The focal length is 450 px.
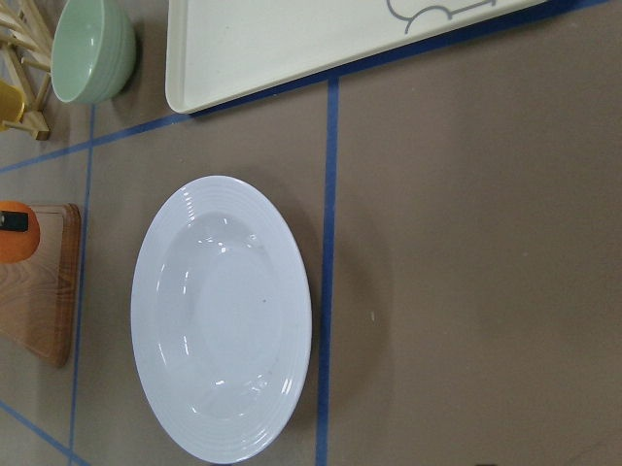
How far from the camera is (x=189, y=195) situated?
0.382 m

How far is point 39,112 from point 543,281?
75.0cm

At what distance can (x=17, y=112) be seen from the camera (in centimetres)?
67.2

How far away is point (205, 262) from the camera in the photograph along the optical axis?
39.7 centimetres

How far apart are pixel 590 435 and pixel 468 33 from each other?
0.229m

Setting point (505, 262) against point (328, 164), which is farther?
point (328, 164)

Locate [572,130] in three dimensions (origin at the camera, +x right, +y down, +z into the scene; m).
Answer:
(0.135, -0.052, 0.231)

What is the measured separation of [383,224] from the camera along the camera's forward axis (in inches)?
11.78

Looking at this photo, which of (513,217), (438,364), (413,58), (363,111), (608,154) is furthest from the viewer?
(363,111)

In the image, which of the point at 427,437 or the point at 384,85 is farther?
the point at 384,85

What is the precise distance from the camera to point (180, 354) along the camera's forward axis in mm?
399

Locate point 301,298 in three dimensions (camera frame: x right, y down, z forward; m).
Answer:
(-0.006, 0.044, 0.295)

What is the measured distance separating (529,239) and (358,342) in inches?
5.06

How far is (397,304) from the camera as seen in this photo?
28.9cm

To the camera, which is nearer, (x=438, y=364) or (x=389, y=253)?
(x=438, y=364)

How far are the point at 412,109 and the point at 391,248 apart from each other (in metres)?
0.091

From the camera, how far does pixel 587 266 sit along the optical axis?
22.3 centimetres

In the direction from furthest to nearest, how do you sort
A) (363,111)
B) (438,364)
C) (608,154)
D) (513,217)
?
(363,111) > (438,364) > (513,217) > (608,154)

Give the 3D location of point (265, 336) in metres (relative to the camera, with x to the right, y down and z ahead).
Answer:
(-0.035, 0.082, 0.349)

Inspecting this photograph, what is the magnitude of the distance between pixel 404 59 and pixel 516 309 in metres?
0.173

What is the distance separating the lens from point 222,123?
41.6 centimetres

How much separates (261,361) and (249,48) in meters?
0.267

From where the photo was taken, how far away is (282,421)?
296 mm
